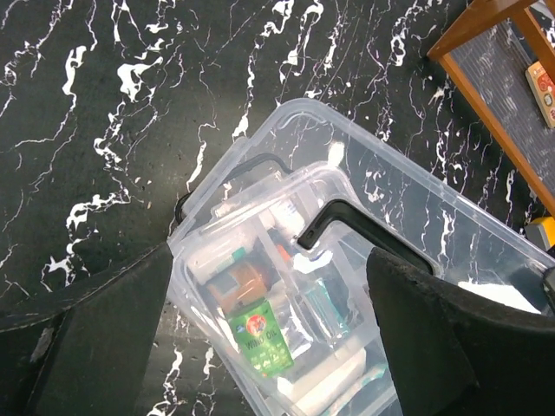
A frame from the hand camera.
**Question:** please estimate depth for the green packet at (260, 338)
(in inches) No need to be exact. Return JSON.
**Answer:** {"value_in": 10}

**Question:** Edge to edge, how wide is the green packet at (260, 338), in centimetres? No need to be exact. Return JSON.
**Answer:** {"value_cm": 3}

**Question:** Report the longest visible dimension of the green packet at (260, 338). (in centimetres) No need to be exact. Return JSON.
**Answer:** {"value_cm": 6}

